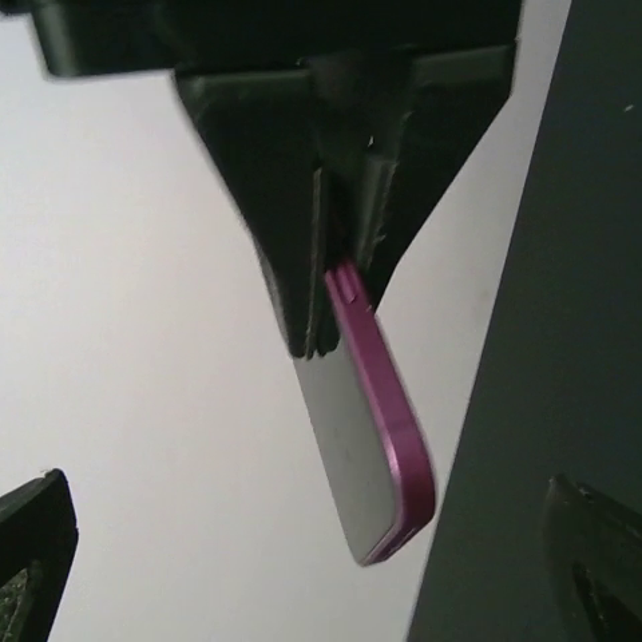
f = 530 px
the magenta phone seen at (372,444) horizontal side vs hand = right
